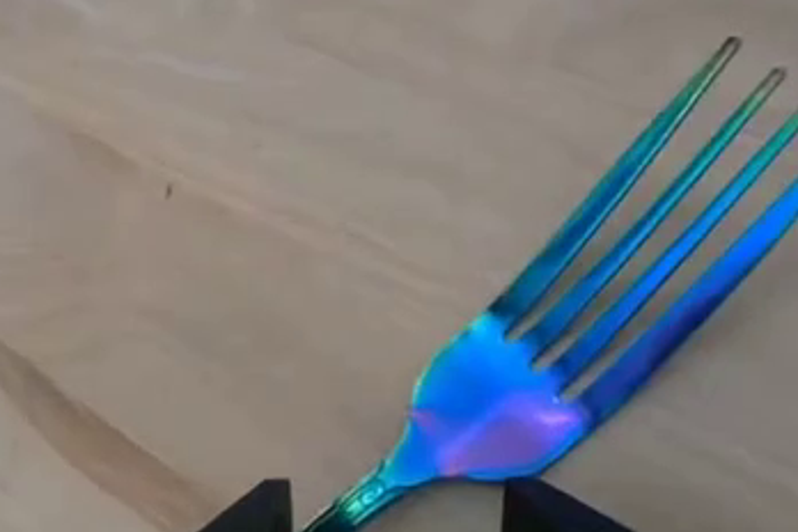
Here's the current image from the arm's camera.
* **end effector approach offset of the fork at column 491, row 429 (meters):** 0.005
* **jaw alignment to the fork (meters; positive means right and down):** 0.014, -0.010
